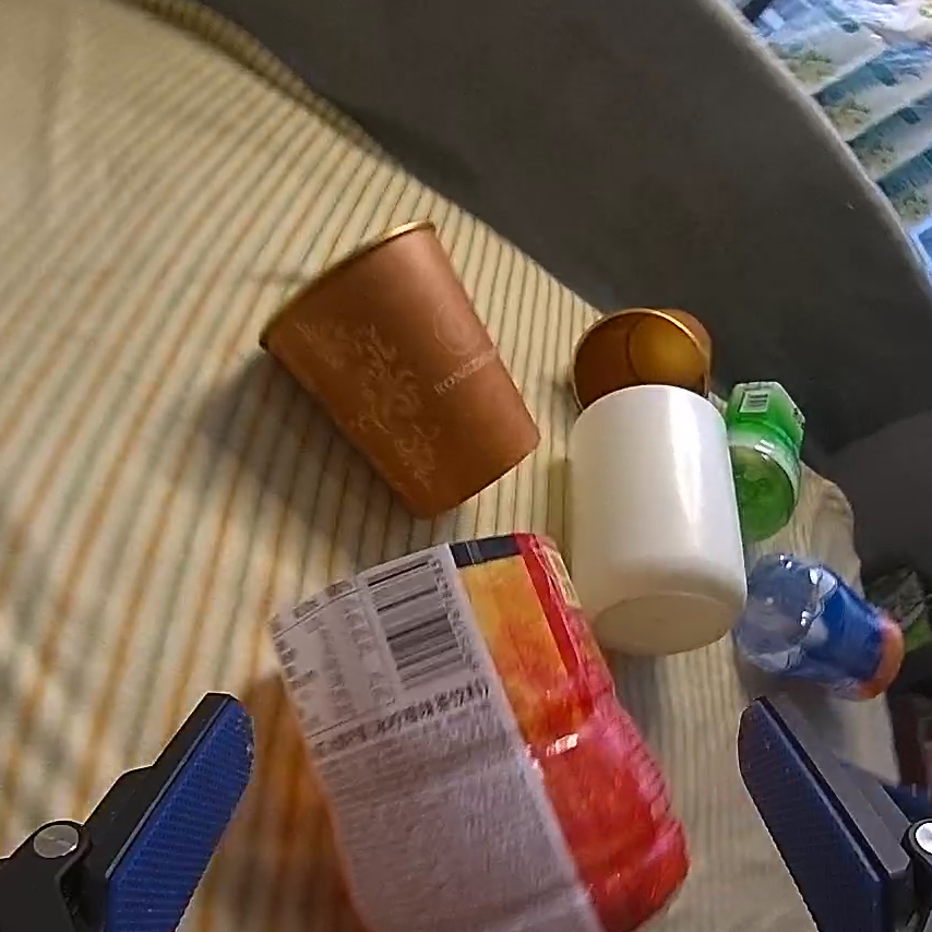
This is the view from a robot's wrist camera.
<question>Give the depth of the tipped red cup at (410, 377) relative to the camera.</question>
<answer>7.8 inches</answer>
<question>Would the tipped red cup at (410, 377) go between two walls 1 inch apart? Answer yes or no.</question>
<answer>no</answer>
